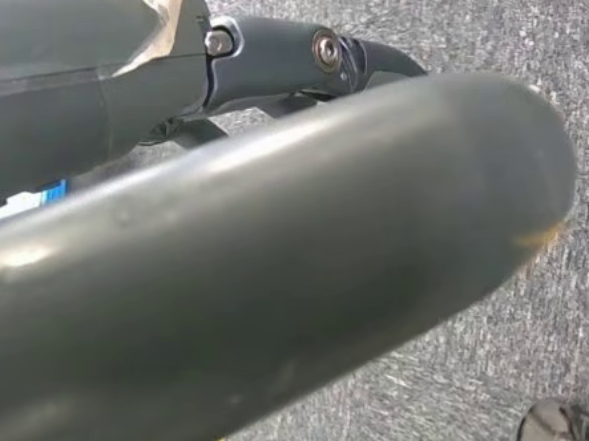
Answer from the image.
What's the front-to-back distance from point (583, 225) to point (364, 16), relative to the camera? (Unit: centimetres) Number only. 22.4
Along the viewing direction, how far away is point (470, 334)? (Unit: centimetres) Number only. 62.6
what depth is point (391, 13) at
(Unit: centimetres) Number only. 73.1
How far away does point (528, 395) sit from the point where this was shot? (Unit: centimetres) Number only. 57.2
